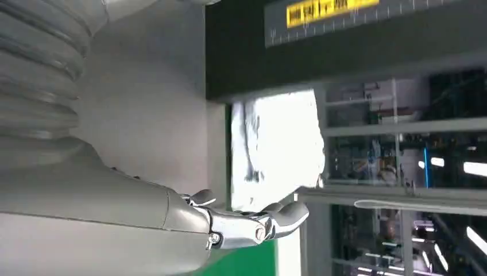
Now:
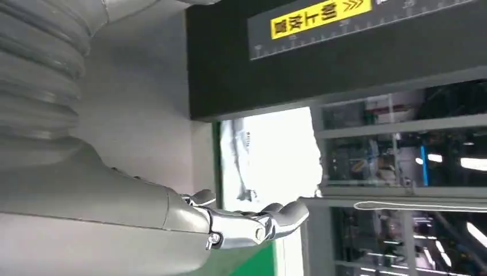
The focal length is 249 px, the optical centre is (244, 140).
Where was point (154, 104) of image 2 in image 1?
[175, 82]
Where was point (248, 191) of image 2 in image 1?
[256, 173]
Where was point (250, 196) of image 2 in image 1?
[257, 177]
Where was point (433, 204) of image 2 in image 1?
[433, 206]
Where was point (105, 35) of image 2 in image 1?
[136, 15]
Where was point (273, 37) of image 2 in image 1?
[288, 23]
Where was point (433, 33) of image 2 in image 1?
[434, 22]
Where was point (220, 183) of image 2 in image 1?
[229, 163]
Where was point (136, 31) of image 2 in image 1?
[162, 14]
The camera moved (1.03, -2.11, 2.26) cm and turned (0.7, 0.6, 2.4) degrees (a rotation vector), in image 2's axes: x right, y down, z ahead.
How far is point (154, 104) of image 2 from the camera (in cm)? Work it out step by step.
In image 1: (175, 82)
Lens distortion: small
With the camera's turn undone = (175, 82) rotated by (-0.7, -0.6, -2.4) degrees = (170, 88)
Disparity in x = 170 - 154 = 16 px
Pixels from centre = 170 - 244 = -74 px
Depth = (focal length * move right - pixels from centre * move ahead) / disparity = (249 * 1.03 - (-74) * 2.26) / 16 = (256.47 - (-167.24)) / 16 = 423.71 / 16 = 26.5 cm
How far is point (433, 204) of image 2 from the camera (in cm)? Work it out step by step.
In image 1: (433, 206)
Lens distortion: small
With the camera's turn undone = (433, 206) rotated by (-0.7, -0.6, -2.4) degrees = (432, 201)
Disparity in y = 201 - 204 = -3 px, too small to triangulate
Depth by eye ≈ 171.3 cm
